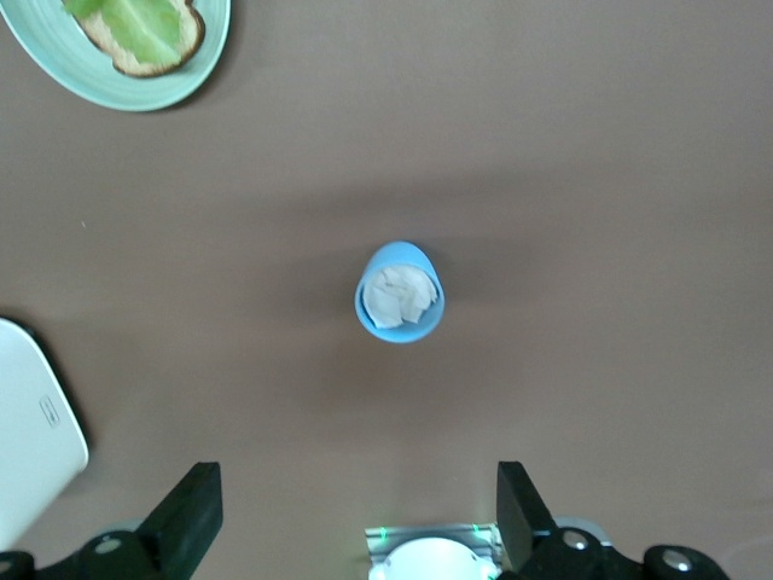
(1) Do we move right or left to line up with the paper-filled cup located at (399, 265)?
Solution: right
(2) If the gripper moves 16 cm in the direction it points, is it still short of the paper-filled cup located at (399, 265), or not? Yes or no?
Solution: Yes.
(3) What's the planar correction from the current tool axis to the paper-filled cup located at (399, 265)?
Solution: 1.8 cm right, then 6.6 cm up.
